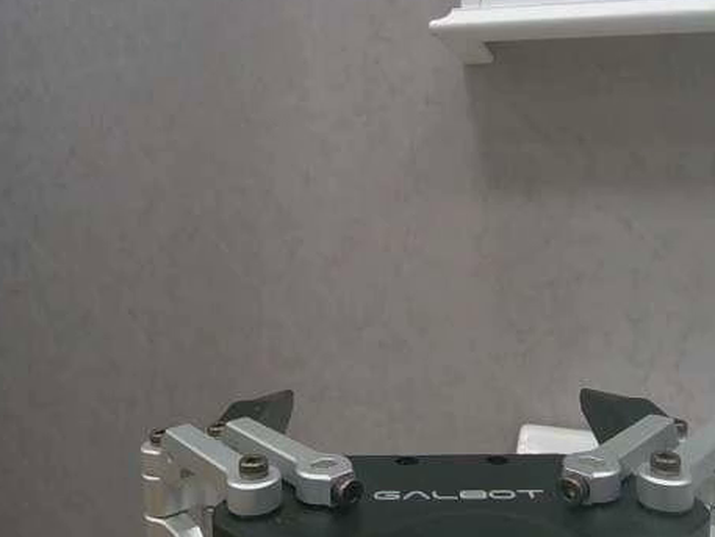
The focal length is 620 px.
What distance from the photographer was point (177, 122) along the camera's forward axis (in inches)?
29.57

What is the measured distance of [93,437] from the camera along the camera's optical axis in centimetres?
86.5

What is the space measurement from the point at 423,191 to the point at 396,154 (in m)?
0.050

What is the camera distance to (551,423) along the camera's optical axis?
0.618 meters

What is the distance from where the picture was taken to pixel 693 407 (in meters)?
0.563

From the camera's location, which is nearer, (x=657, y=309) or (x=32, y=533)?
(x=657, y=309)

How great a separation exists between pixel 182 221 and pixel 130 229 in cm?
7.9

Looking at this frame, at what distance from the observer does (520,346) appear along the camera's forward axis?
621 millimetres

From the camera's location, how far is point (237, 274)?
0.745 metres

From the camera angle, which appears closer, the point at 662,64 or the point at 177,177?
the point at 662,64

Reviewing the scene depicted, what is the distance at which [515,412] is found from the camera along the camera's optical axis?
0.632 m

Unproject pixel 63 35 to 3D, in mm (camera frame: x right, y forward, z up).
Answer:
(-370, 798, 295)

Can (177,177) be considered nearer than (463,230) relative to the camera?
No

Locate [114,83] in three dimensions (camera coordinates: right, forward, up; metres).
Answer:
(-0.298, 0.778, 0.229)

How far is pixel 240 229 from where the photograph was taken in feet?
2.413

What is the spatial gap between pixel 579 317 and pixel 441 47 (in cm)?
30.6

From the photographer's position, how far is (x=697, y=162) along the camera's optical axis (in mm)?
536

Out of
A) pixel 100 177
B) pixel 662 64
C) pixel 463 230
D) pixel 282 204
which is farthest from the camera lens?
pixel 100 177

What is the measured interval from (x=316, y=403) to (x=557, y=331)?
0.291m

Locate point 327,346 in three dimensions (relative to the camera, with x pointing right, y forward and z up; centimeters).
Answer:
(-3.3, 71.0, -8.9)

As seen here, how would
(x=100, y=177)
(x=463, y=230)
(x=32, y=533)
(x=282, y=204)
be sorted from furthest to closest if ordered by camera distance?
(x=32, y=533) → (x=100, y=177) → (x=282, y=204) → (x=463, y=230)

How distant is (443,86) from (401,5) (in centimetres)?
9.8

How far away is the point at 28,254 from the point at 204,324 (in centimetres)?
28.7
